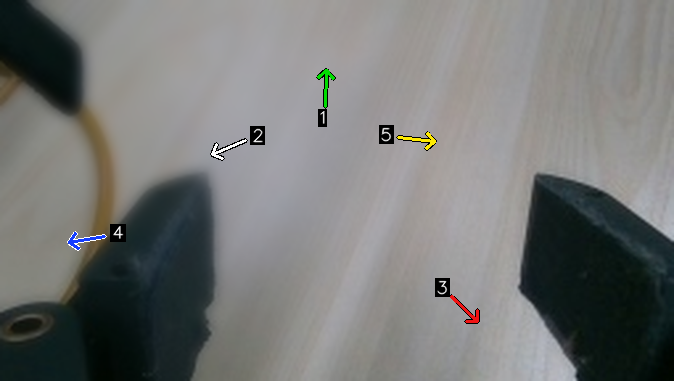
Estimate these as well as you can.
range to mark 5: 21.1 centimeters
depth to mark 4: 19.1 centimeters
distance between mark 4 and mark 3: 13.5 centimeters
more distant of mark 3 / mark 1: mark 1
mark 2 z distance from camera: 20.9 centimeters
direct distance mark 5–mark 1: 5.4 centimeters
